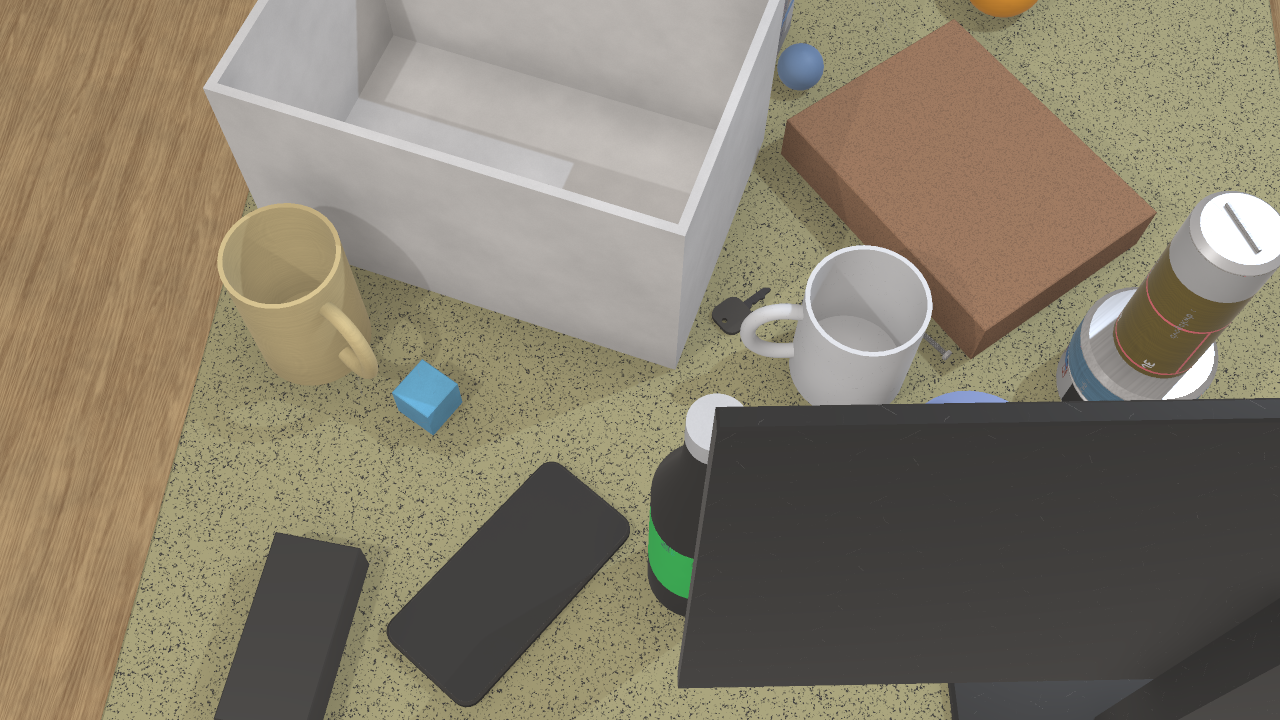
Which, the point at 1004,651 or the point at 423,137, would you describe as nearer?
the point at 1004,651

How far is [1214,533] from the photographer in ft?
1.60

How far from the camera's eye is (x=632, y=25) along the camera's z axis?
0.91 meters

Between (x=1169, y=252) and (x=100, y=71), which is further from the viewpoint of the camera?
(x=100, y=71)

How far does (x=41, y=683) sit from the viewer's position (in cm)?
150.4

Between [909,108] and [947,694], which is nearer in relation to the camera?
[947,694]

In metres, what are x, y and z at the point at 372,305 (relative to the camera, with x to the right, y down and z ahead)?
(-0.184, -0.037, 0.912)

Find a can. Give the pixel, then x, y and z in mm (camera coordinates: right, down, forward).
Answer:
(1198, 285), at (302, -40, 720)

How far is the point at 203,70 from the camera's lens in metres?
1.89

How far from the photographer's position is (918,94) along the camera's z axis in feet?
3.09

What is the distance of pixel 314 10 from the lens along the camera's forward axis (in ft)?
2.87

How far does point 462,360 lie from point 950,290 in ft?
1.07

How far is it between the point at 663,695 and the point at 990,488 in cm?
40.3

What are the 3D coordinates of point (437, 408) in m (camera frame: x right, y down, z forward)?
(-0.129, 0.031, 0.849)

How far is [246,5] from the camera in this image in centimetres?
194.4

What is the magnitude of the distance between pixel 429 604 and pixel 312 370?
0.572ft

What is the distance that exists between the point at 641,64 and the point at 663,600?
37.8 cm

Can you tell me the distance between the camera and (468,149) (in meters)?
0.97
